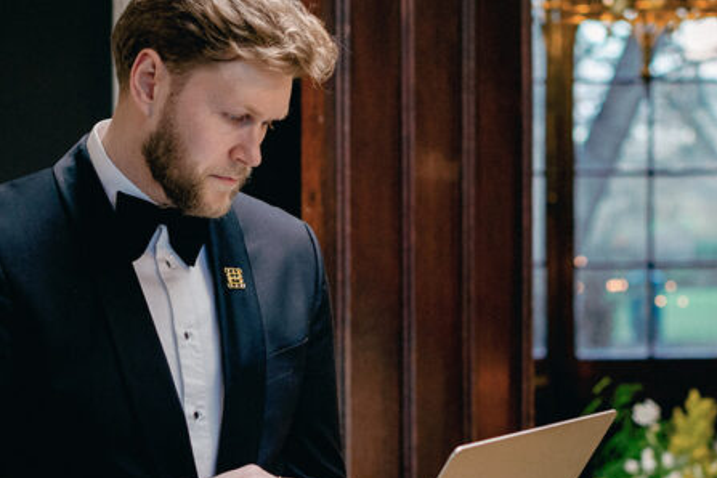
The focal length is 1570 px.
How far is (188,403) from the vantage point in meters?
1.76

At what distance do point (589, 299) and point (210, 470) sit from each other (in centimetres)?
594

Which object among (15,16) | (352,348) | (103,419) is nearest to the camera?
(103,419)

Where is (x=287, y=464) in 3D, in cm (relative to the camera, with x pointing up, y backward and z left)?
(-28, -191, 9)

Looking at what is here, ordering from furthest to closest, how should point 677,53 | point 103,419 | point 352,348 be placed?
1. point 677,53
2. point 352,348
3. point 103,419

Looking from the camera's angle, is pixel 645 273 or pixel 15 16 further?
pixel 645 273

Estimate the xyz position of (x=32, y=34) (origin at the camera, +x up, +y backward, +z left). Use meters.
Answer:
(0.51, -3.94, 0.81)

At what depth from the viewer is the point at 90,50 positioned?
4.01m

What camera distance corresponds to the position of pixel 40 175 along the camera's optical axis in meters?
1.78

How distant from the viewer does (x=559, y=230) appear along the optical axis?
7461 millimetres

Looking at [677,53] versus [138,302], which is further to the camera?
[677,53]

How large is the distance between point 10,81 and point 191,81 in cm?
231

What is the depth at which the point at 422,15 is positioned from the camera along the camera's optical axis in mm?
2899

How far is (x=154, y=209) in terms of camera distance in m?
1.75

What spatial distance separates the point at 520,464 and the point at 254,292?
0.41m

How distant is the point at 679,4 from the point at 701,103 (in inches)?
73.1

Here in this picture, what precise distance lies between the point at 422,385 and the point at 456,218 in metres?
0.33

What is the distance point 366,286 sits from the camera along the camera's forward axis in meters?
2.77

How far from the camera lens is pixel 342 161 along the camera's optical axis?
2.71m

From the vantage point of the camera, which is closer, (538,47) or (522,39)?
(522,39)

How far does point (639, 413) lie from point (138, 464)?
279cm

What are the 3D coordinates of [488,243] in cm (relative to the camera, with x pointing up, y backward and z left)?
(-1, -308, -25)

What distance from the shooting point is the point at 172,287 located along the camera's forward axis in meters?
1.78
